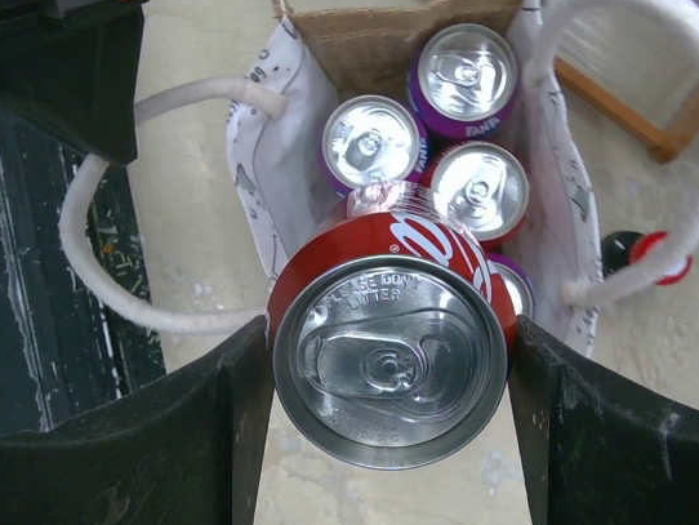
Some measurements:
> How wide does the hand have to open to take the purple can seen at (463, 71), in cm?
6.1 cm
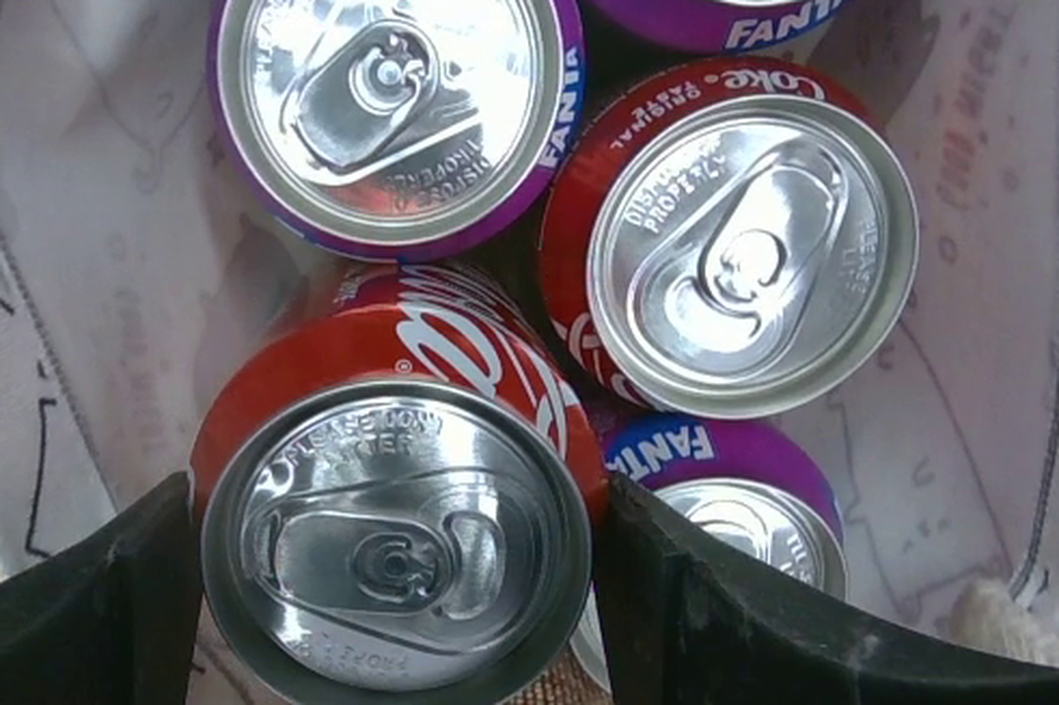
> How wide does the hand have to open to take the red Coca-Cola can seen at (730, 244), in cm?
6.2 cm
